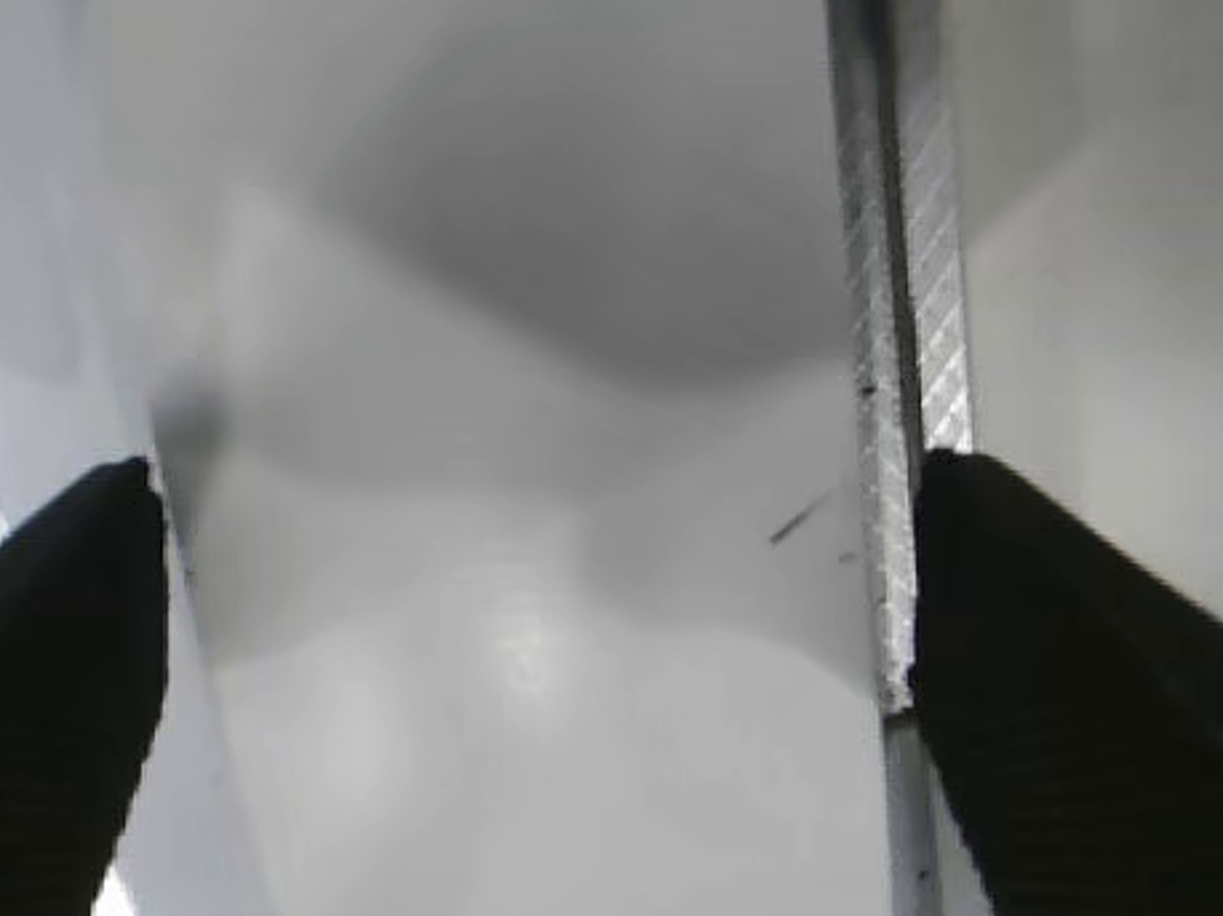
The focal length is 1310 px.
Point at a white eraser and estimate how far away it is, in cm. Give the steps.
Pixel: (490, 209)
Opposite edges: (160, 450), (855, 375)
Span in pixels = sqrt((855 - 160)^2 + (450 - 375)^2) = 699 px
Actual span ≈ 6.0 cm
Distance from the camera = focal length * actual span / span in pixels = 1310 * 6.0 / 699 = 11.2 cm
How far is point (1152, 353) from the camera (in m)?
0.148
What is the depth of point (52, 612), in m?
0.096
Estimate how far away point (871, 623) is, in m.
0.114
